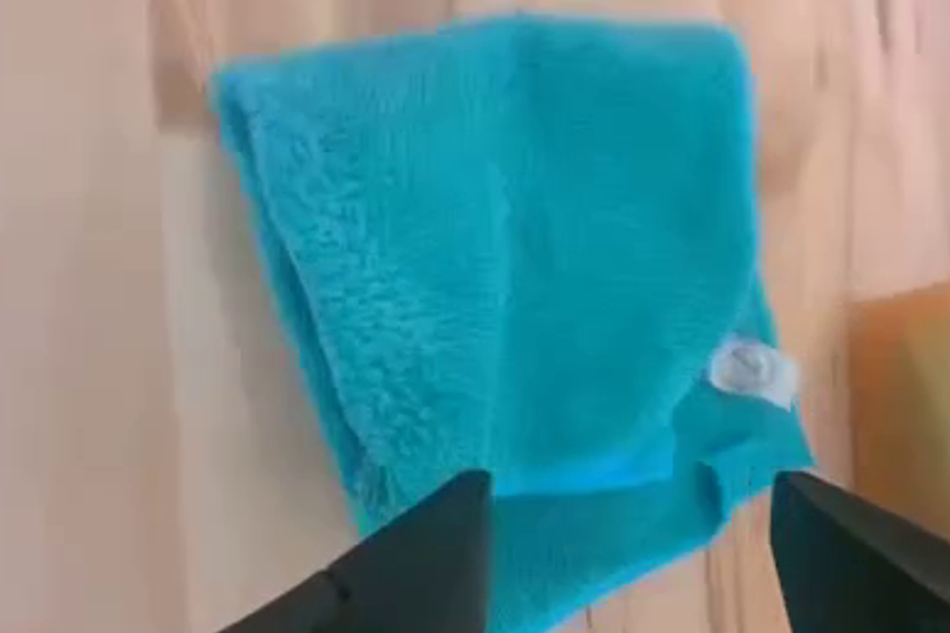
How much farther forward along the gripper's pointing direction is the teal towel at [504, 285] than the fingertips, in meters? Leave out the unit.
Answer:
0.111
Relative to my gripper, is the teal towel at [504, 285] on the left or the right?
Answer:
left
